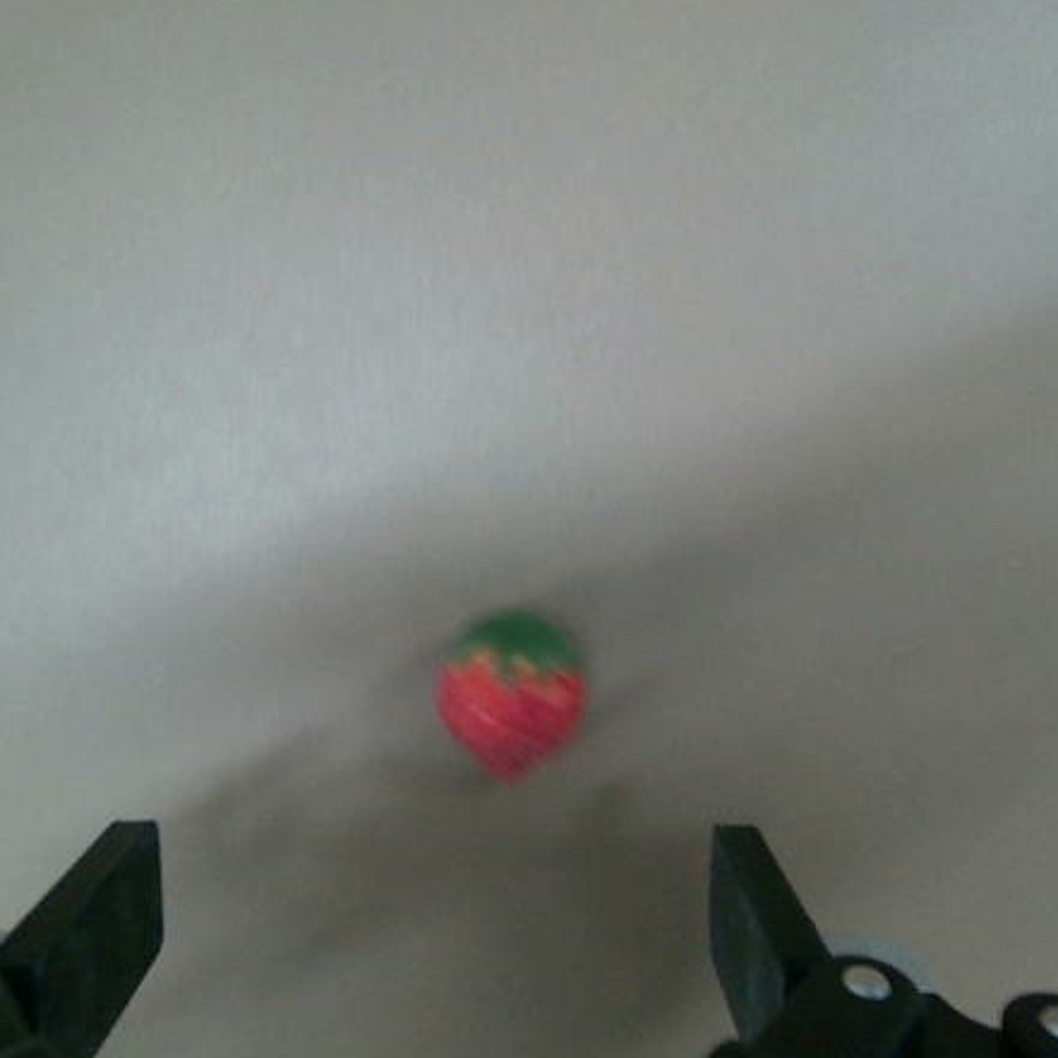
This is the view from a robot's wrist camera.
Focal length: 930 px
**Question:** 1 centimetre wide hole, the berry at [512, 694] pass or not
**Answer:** No.

